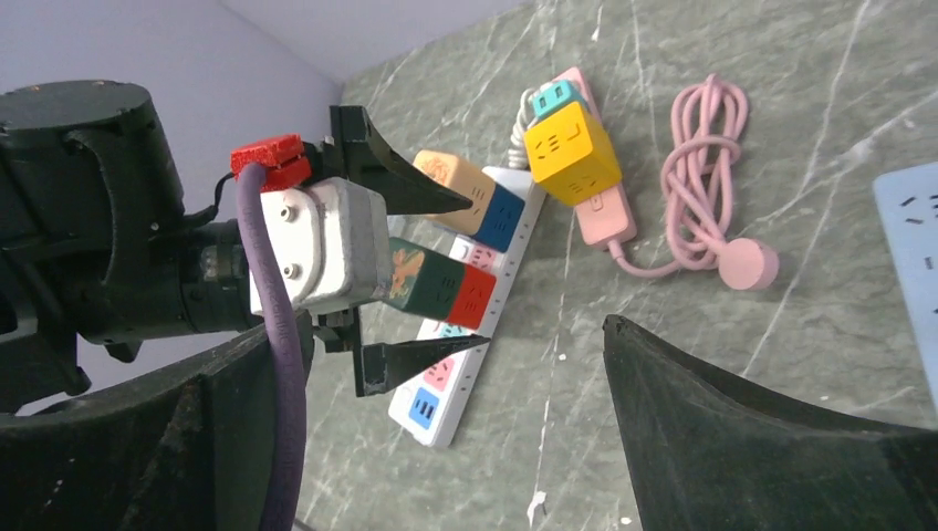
If the arm on the image's right takes whichever of the two is further right, which does it take, the light blue socket strip at (907,187) or the yellow cube at (567,144)?
The light blue socket strip.
With y growing downward, would a filter keeping objects whose y is greater than the y of the light blue socket strip at (907,187) keep the white power strip at (428,403)?
Yes.
Poking the white power strip at (428,403) so it drifts away from the light blue socket strip at (907,187): right or left side, as the camera sees it?
Right.
A robot ignoring depth compares the image sizes of the white power strip at (428,403) and the light blue socket strip at (907,187). Would it underestimate or overestimate the true size of the light blue socket strip at (907,187) relative to the white power strip at (428,403)?
Overestimate.
When handing tools across in bottom-to-top image order, which of the light blue socket strip at (907,187) or the white power strip at (428,403) passes over last?
The light blue socket strip.
